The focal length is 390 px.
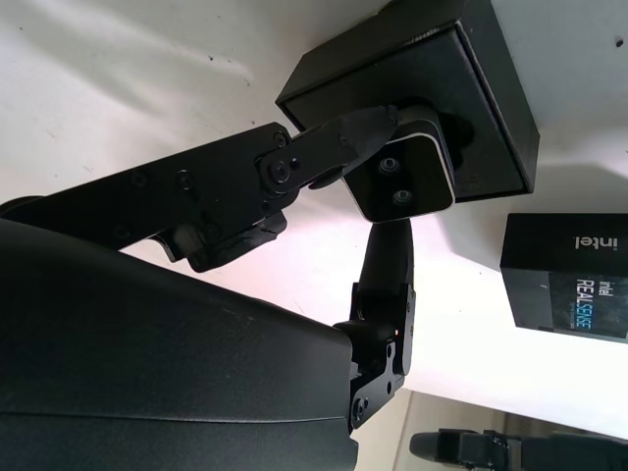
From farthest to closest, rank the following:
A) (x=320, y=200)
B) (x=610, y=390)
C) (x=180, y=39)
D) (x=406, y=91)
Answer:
(x=610, y=390)
(x=320, y=200)
(x=180, y=39)
(x=406, y=91)

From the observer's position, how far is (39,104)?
13.45 inches

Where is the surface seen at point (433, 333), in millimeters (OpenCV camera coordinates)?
(135, 117, 467)

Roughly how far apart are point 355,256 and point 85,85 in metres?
0.27

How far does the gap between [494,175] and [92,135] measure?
13.87 inches

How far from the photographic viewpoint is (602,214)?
210mm

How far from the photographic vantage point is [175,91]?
0.845ft

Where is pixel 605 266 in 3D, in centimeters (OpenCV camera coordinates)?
(14.6, 1.5, 19.7)

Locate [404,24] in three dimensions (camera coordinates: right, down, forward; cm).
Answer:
(3.0, -7.6, 13.7)

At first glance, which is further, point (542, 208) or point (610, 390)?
point (610, 390)

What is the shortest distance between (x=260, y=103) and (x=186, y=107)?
0.06 m

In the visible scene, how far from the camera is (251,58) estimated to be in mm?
209

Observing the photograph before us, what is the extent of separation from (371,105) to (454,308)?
28.7 centimetres

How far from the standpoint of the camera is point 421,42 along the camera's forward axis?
4.98 inches

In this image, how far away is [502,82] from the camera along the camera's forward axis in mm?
146

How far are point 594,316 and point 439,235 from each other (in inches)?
4.26

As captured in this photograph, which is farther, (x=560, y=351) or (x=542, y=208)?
(x=560, y=351)

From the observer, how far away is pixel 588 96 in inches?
6.31

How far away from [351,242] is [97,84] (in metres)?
0.24

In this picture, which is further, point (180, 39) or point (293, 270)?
point (293, 270)

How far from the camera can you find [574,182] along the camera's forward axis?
0.656 feet

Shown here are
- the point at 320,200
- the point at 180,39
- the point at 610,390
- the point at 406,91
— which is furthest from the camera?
the point at 610,390

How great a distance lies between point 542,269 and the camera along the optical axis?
211mm
